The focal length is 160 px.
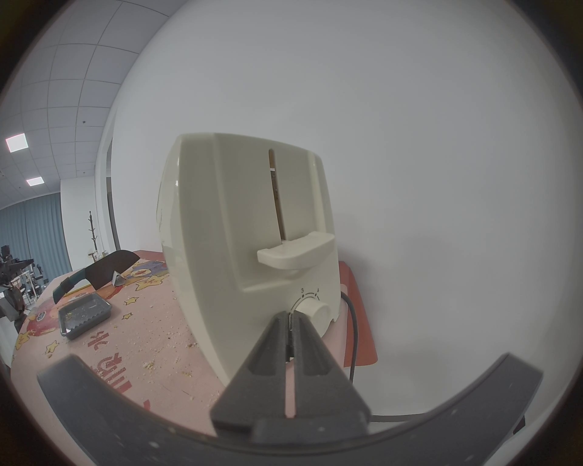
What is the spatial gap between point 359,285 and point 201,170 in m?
0.324

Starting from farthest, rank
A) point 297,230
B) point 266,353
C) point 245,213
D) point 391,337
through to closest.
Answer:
point 391,337, point 297,230, point 245,213, point 266,353

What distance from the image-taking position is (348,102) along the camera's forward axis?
0.230 metres

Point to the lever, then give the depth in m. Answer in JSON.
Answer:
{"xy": [296, 249], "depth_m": 0.083}

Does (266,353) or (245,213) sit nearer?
(266,353)

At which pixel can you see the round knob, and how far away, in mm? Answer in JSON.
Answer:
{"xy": [315, 313], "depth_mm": 93}

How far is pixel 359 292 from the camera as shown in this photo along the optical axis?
0.298 m

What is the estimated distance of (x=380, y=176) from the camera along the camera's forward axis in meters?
0.241

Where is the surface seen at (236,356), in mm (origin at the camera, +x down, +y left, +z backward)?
(71, 31, -73)

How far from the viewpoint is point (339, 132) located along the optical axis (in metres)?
0.250

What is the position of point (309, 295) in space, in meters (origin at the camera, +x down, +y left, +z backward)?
(0.045, -0.014, -0.108)

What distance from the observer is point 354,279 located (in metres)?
0.284

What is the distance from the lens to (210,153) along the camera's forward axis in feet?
0.220

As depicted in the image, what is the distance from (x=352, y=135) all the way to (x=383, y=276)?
0.271 m

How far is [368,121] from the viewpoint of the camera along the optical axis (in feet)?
0.739

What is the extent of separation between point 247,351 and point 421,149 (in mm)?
347

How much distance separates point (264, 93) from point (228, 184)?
364mm

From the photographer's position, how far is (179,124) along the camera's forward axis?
1.368 feet

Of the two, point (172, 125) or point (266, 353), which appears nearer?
point (266, 353)
